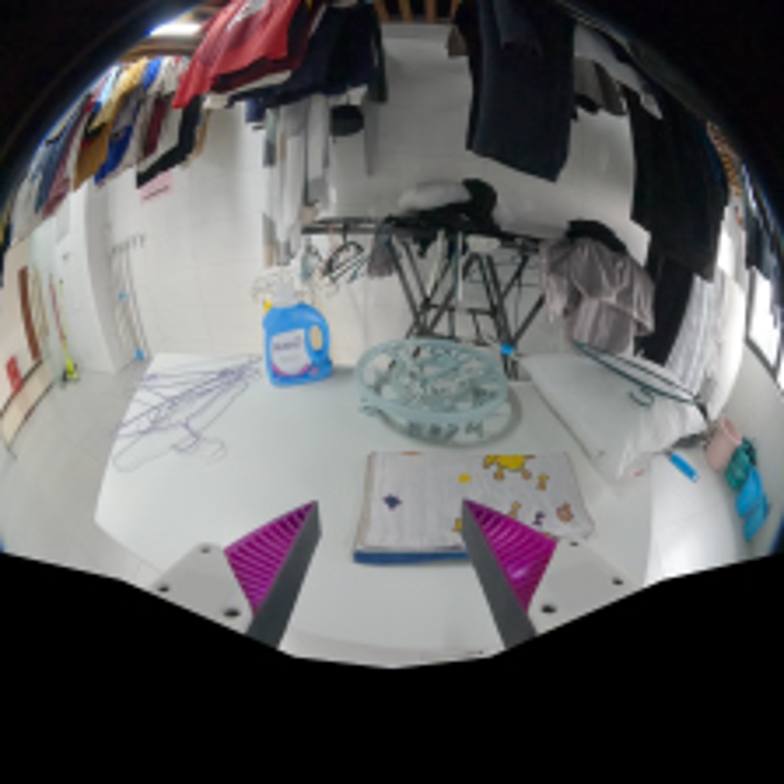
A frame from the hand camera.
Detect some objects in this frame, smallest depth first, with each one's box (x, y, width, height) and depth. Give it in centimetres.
white pillow: [522, 354, 185, 129]; 41.3 cm
blue detergent bottle: [262, 280, 70, 108]; 64.1 cm
gray shirt: [539, 238, 115, 116]; 91.3 cm
white pillow: [399, 182, 73, 28]; 112.2 cm
black folding drying rack: [301, 217, 241, 161]; 162.3 cm

